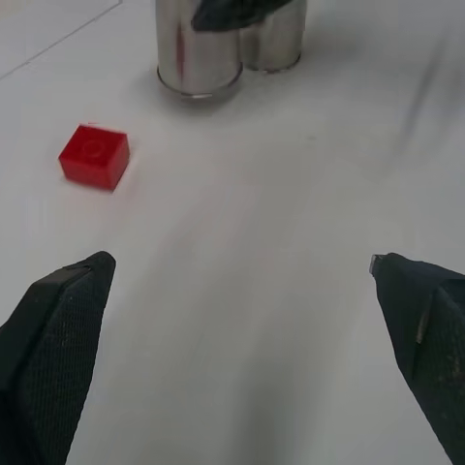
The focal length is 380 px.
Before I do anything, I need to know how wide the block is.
3.9 cm

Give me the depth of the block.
22.9 cm

